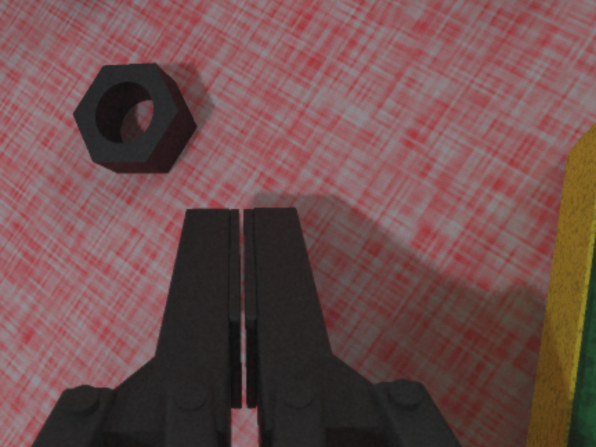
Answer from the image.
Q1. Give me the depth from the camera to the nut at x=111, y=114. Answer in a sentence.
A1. The range from the camera to the nut at x=111, y=114 is 0.152 meters.

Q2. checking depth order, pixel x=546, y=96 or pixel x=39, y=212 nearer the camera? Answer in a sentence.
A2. The nearer to the camera, of pixel x=546, y=96 and pixel x=39, y=212, is pixel x=546, y=96.

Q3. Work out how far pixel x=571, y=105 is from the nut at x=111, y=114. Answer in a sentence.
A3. The segment joining pixel x=571, y=105 and the nut at x=111, y=114 has a length of 0.113 meters.

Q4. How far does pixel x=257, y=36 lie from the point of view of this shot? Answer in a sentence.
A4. In this image, the depth of pixel x=257, y=36 is roughly 0.154 meters.

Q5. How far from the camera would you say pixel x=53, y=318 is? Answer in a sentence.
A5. The camera sees pixel x=53, y=318 at a depth of 0.154 meters.

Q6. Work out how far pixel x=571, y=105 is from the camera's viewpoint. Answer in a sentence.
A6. Pixel x=571, y=105 appears at a camera distance of 0.136 meters.

